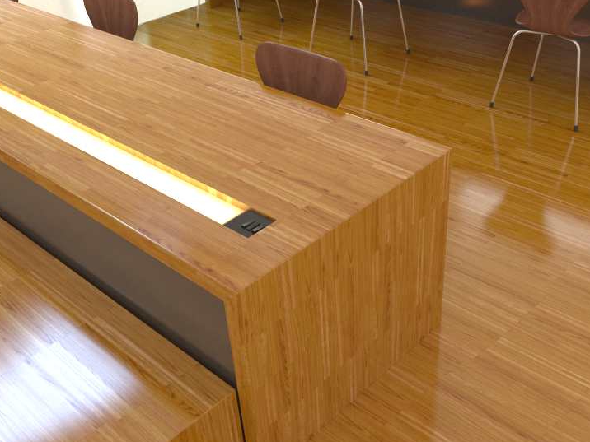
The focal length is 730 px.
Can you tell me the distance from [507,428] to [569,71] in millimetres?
2368

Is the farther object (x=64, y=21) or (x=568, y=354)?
(x=64, y=21)

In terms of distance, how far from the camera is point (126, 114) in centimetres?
221

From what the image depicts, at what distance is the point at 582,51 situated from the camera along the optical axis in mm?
3902

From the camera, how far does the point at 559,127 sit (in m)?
3.23

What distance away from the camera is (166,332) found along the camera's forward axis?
6.06 feet

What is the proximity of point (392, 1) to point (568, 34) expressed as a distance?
74.9 inches

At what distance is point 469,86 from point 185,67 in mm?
1684

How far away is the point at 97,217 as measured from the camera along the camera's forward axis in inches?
70.7

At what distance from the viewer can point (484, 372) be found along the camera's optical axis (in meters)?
2.06

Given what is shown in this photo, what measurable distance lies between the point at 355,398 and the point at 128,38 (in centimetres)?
179

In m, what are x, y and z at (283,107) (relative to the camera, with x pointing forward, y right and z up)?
(2.17, -0.03, 0.34)

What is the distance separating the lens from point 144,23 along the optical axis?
15.7 feet

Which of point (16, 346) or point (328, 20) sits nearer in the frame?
point (16, 346)

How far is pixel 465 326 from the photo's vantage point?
222 centimetres

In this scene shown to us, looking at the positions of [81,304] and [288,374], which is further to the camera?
[81,304]

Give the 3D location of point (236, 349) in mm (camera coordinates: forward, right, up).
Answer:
(1580, -126, -279)

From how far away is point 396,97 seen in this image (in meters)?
3.59

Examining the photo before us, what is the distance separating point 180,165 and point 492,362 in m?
1.04

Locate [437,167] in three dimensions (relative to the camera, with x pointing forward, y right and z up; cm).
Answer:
(188, 36, 14)

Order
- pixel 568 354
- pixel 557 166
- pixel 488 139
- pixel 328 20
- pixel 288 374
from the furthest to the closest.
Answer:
1. pixel 328 20
2. pixel 488 139
3. pixel 557 166
4. pixel 568 354
5. pixel 288 374

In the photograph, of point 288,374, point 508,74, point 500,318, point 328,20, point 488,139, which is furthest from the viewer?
point 328,20

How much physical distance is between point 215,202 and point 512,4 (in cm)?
304
